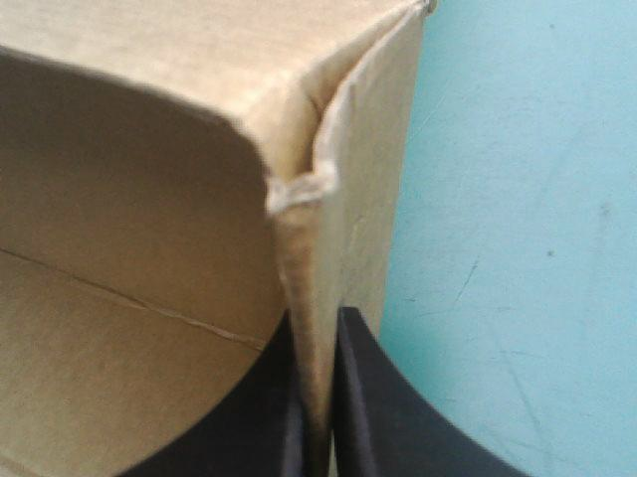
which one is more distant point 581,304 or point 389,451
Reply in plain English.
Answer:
It's point 581,304.
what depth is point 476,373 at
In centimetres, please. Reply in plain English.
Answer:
Maybe 22.3 cm.
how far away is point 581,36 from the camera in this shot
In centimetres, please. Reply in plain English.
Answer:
About 29.9 cm from the camera.
